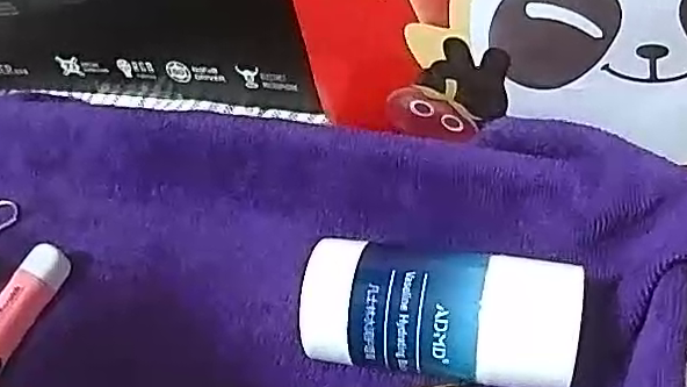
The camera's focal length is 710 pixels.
Operator: Packing a shelf left to right in the order shown in the photo, does the pink pen seen at <43, 271> go in before or after the white bottle seen at <494, 319>?
[A] before
[B] after
Robot: A
Operator: To slide the pink pen seen at <43, 271> toward the centre of the photo, which side of it should you push on, right or left?
[A] left
[B] right
Robot: A
Operator: To get the white bottle seen at <494, 319> more centred, should the arm rotate the camera a bit right?
[A] no
[B] yes
Robot: B
